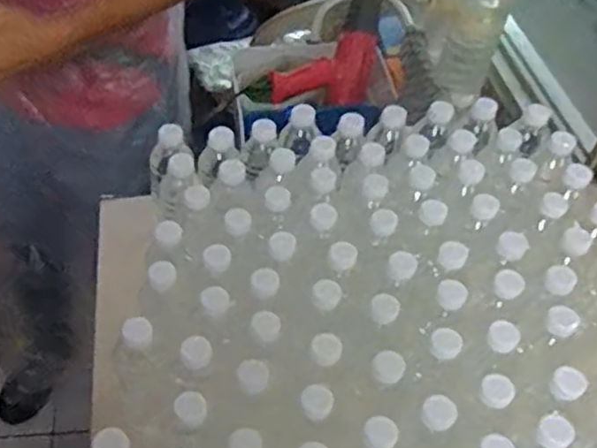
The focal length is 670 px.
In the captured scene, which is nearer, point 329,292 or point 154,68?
point 329,292

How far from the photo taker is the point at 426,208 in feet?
2.430

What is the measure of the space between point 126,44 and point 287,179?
297 millimetres

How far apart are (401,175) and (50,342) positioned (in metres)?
0.975

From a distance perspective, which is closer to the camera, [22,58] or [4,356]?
[22,58]

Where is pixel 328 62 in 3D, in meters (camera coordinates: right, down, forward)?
(0.049, -0.296, 1.294)

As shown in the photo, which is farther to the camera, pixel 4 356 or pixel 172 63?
pixel 4 356

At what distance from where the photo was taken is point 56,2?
834 mm

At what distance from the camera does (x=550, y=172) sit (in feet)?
2.734

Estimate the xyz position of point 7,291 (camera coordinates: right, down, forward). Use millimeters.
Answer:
(-595, 135, 1290)

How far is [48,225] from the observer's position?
125.3 centimetres

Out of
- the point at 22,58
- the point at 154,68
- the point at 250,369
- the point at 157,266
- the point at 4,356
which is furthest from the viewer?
the point at 4,356

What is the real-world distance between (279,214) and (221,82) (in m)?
1.114

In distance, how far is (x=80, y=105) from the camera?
0.930 meters

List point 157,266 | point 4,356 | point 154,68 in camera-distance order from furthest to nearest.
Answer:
point 4,356 → point 154,68 → point 157,266

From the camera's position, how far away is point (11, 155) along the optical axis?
3.519 feet

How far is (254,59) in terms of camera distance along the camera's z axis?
134.1 cm

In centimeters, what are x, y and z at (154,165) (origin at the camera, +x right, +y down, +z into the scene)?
(-17.5, -7.0, 80.0)

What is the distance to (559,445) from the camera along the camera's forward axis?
562mm

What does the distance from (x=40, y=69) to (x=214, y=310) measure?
47.9 cm

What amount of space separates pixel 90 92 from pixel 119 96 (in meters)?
0.040

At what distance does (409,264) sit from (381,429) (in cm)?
18.1

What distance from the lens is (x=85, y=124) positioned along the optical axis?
37.89 inches
